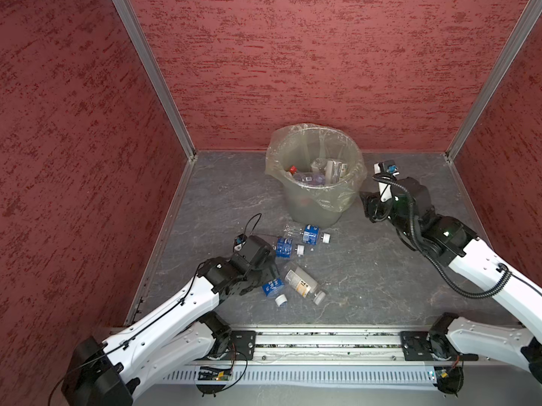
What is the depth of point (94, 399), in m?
0.392
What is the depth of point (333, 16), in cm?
81.6
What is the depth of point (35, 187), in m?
0.561
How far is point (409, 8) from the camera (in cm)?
80.0
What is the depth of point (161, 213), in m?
1.051
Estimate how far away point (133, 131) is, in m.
0.881
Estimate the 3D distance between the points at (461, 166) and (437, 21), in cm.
63.6
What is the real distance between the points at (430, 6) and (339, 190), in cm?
60.3
